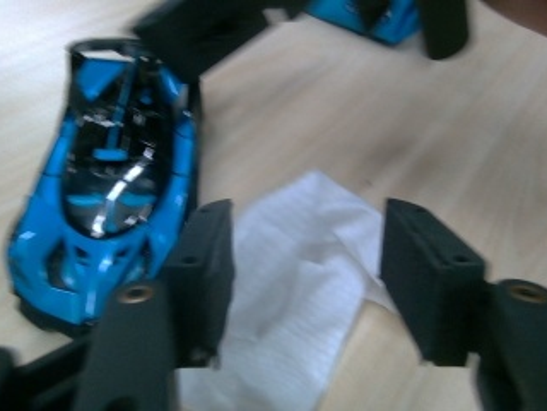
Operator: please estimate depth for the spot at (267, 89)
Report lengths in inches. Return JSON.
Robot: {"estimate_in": 9.3}
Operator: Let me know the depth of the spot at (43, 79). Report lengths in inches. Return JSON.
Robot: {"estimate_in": 8.7}
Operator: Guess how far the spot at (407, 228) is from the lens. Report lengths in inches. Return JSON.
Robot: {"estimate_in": 2.9}
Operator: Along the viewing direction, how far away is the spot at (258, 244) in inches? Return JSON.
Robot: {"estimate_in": 6.7}
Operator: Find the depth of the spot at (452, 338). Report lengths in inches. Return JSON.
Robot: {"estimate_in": 2.7}
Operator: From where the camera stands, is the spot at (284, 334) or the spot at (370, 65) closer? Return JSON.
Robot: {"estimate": "spot at (284, 334)"}
